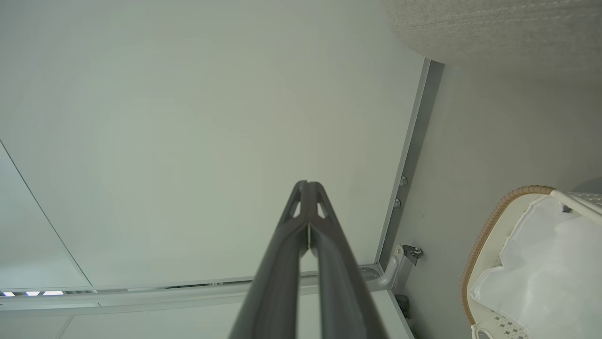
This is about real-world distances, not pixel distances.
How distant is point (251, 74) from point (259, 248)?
1.952ft

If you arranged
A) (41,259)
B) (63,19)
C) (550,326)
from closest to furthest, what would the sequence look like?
(550,326) → (63,19) → (41,259)

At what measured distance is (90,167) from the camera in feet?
2.15

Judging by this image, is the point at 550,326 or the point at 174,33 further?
the point at 174,33

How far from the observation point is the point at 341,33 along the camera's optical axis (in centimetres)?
57.2

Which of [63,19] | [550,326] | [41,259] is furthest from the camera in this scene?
[41,259]

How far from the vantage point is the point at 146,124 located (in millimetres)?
625

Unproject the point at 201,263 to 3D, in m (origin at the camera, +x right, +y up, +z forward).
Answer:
(-0.380, -0.289, 0.885)

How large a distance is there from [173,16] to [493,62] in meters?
0.63

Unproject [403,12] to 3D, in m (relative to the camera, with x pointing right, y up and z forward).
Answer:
(0.119, 0.204, 0.265)

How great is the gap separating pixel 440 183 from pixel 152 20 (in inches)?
32.38

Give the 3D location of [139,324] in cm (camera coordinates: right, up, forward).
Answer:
(-55.8, -47.4, 78.2)

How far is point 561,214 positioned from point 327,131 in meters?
0.53

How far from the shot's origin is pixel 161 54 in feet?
1.82

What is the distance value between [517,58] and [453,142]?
0.45m

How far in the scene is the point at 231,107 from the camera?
636 millimetres

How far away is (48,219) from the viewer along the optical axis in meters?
0.73

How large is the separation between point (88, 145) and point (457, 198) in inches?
38.98

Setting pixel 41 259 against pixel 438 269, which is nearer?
pixel 438 269

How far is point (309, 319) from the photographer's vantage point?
80.3 centimetres

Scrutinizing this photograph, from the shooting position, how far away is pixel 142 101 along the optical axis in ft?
1.96

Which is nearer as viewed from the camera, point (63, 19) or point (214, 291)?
point (63, 19)

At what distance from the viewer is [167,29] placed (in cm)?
53.2
